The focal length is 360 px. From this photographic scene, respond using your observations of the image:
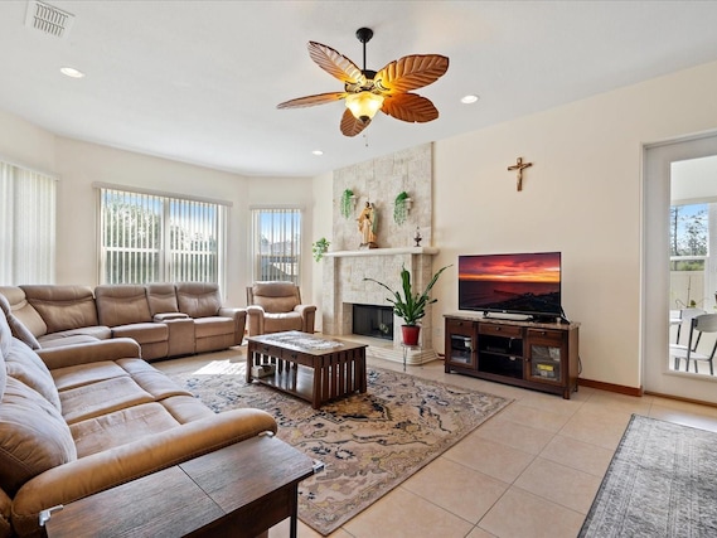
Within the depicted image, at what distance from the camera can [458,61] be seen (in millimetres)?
2957

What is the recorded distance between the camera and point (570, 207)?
148 inches

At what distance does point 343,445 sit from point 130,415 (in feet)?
4.23

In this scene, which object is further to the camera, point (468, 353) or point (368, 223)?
point (368, 223)

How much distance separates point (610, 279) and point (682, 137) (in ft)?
4.54

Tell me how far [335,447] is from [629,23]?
356cm

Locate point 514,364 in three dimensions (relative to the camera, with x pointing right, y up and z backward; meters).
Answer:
(1.68, -1.03, -3.85)

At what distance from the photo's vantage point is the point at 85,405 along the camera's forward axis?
1.86m

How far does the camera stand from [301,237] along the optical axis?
669 cm

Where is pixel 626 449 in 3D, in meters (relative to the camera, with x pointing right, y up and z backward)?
(1.78, -1.20, -2.40)

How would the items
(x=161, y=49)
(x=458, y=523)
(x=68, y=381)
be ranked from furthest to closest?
(x=161, y=49), (x=68, y=381), (x=458, y=523)

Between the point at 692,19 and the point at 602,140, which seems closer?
the point at 692,19

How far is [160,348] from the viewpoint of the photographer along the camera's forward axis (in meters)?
4.42

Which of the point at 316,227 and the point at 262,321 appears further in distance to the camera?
the point at 316,227

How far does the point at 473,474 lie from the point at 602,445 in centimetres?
105

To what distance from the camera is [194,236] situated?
5.98m

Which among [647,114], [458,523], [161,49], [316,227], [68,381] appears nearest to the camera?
[458,523]

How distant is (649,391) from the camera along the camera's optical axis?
3.47 metres

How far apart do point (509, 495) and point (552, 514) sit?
206 mm

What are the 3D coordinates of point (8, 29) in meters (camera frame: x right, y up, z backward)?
(-2.55, 1.74, -2.54)

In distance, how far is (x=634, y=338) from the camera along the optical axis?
11.2 ft

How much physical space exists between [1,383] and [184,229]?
522cm

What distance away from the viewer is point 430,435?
2.54 m
